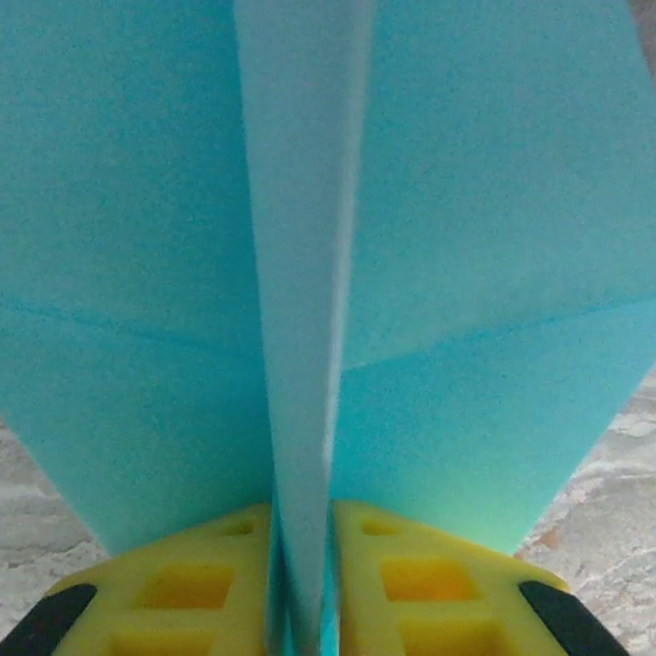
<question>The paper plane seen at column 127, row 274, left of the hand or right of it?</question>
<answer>left</answer>
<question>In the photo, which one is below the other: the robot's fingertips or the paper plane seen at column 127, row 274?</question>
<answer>the robot's fingertips</answer>
